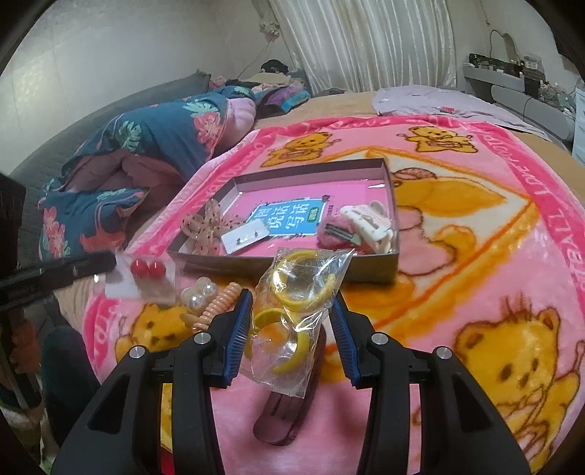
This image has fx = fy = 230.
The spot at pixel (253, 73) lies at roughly 218.0 centimeters from the camera.
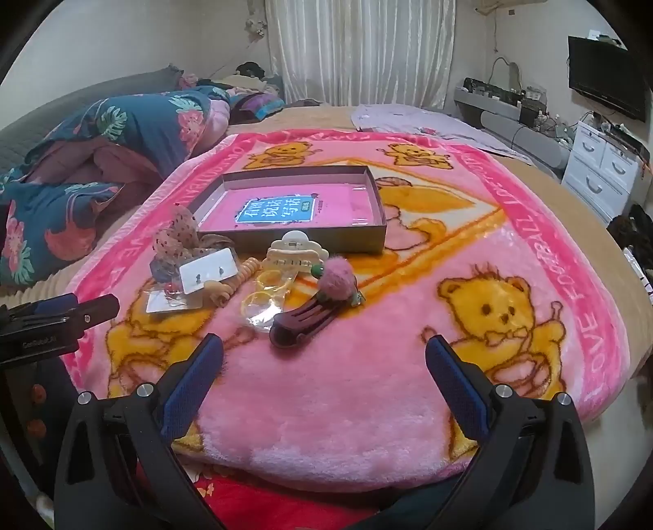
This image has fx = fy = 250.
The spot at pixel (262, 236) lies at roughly 29.8 centimeters from the camera.
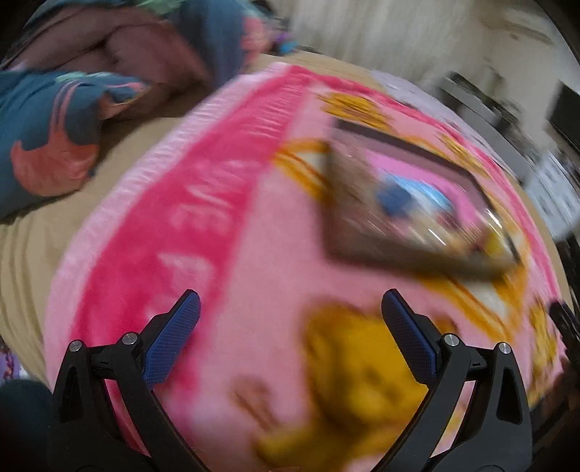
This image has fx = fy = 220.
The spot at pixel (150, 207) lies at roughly 18.4 centimeters from the camera.
